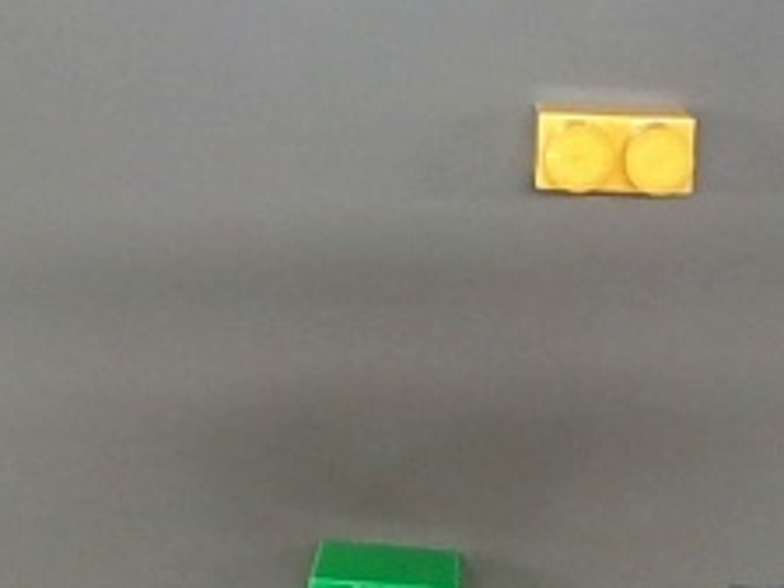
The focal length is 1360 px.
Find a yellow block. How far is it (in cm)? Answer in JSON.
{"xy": [596, 152], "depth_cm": 53.3}
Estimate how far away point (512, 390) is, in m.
0.590
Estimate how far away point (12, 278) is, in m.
0.591
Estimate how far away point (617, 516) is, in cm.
59.6
